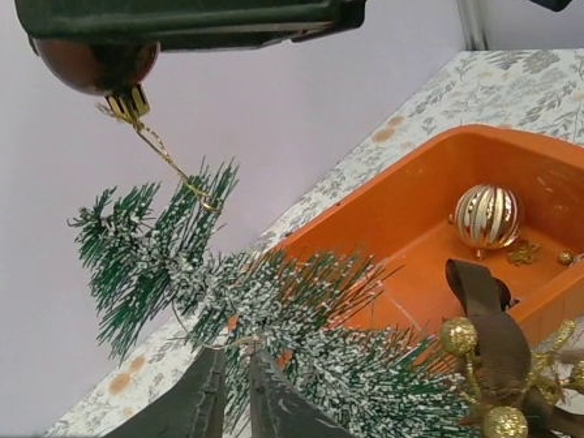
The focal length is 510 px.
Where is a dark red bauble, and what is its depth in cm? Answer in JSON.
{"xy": [93, 68], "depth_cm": 14.4}
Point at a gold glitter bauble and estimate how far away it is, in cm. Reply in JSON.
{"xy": [510, 425], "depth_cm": 15.4}
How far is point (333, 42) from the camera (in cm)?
80.4
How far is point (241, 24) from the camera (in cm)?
13.1
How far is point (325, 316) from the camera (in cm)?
16.6
